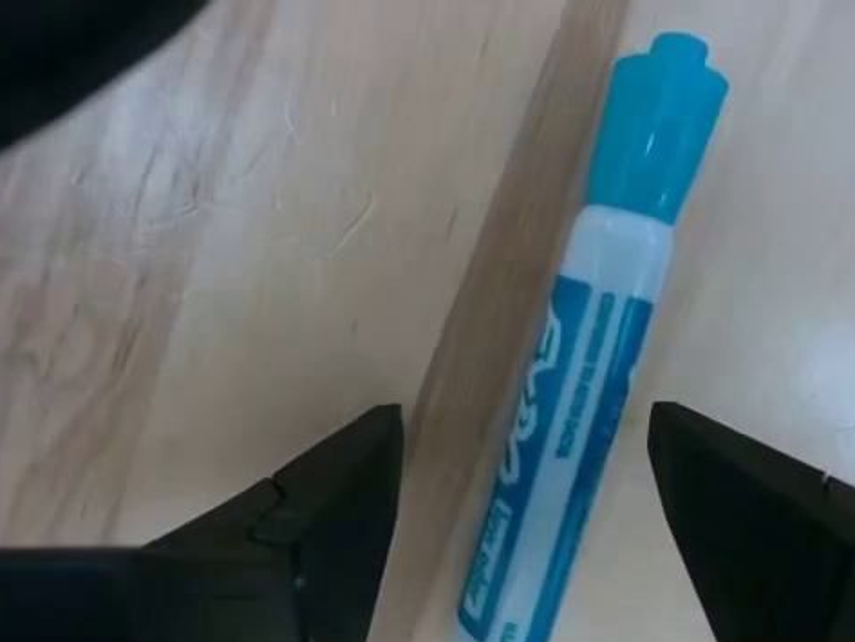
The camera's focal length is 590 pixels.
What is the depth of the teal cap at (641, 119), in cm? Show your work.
Physical span ≈ 1.6 cm
Opposite edges: (605, 110), (708, 136)
Span in pixels = sqrt((708 - 605)^2 + (136 - 110)^2) = 106 px
Distance = focal length * physical span / span in pixels = 590 * 1.6 / 106 = 8.9 cm
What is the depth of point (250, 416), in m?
0.100
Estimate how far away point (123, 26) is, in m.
0.085
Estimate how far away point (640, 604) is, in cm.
12.0
